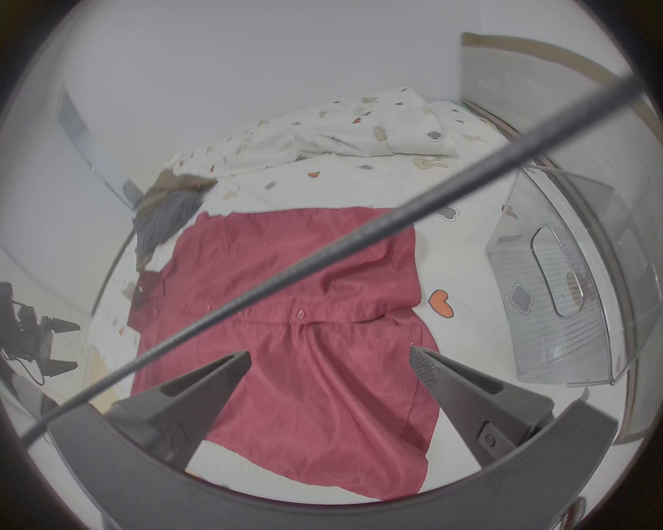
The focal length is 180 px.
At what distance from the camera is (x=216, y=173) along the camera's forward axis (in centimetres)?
71.6

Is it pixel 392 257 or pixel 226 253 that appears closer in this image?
pixel 392 257

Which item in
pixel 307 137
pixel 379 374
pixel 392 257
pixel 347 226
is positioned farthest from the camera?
pixel 307 137

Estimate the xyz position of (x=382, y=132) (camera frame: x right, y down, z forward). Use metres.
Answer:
(0.133, -0.347, 0.390)

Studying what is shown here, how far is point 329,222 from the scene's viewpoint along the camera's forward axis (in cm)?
29.5

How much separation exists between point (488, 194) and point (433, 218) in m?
0.164

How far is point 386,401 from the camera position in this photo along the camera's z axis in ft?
0.532

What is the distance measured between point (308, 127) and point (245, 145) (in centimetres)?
29.9

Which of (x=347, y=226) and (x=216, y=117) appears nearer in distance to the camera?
(x=347, y=226)

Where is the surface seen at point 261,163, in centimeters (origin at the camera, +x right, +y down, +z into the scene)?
(-25.8, -37.6, 57.8)

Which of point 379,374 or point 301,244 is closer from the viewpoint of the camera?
point 379,374

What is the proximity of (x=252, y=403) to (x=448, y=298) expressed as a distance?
0.298m

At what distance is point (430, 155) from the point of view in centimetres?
38.9

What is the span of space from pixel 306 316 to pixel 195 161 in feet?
3.774

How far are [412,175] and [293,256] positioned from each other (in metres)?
0.323

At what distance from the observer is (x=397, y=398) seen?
162mm

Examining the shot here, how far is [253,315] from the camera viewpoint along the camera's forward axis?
0.858 ft

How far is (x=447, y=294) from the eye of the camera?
0.218 m

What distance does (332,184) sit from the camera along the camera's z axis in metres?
0.406

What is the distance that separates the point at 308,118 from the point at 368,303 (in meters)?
0.841

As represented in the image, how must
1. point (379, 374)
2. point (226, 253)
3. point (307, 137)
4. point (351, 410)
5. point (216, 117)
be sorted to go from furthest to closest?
point (216, 117), point (307, 137), point (226, 253), point (379, 374), point (351, 410)

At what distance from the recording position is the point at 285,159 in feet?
1.776

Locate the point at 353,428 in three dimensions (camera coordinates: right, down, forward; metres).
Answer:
(0.023, 0.170, 0.146)
